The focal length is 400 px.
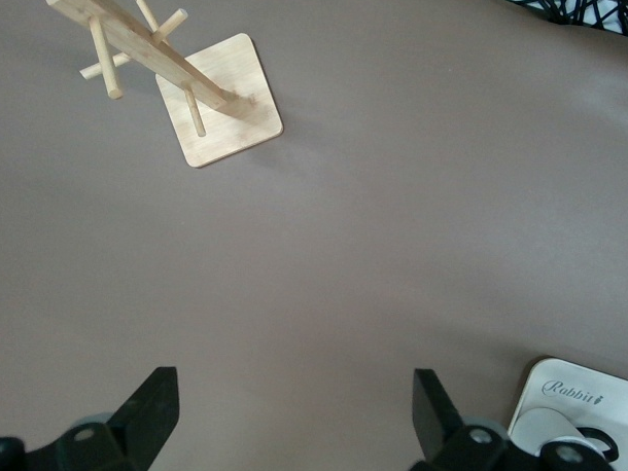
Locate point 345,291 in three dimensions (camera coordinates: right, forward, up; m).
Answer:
(0.049, 0.623, -0.088)

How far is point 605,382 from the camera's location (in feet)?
1.917

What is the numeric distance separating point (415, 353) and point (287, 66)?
48.4 cm

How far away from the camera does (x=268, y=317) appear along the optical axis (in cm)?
64.1

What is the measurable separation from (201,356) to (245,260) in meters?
0.179

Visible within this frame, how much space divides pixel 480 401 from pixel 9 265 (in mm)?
812

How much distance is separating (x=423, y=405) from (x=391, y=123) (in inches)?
20.51

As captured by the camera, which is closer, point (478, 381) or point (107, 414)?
point (478, 381)

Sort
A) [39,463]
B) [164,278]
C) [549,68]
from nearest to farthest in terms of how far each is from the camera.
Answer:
[39,463] < [549,68] < [164,278]

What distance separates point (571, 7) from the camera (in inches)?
21.80

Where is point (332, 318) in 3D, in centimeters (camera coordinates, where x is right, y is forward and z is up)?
(2.9, 62.9, -13.1)

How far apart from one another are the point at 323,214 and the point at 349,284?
0.116 meters

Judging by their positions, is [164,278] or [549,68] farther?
[164,278]

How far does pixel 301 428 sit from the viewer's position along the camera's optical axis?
64.8 cm

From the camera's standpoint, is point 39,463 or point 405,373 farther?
point 405,373

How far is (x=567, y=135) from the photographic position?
22.37 inches

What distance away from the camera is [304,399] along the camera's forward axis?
2.113ft

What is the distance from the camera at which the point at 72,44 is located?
64.6cm

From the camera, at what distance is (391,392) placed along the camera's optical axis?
0.627 meters

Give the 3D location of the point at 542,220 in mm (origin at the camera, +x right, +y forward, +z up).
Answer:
(337, 581, 22)

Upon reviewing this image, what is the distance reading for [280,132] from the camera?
0.610 m

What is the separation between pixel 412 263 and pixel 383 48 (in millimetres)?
324

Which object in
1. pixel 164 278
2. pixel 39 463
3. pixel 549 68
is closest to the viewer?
pixel 39 463
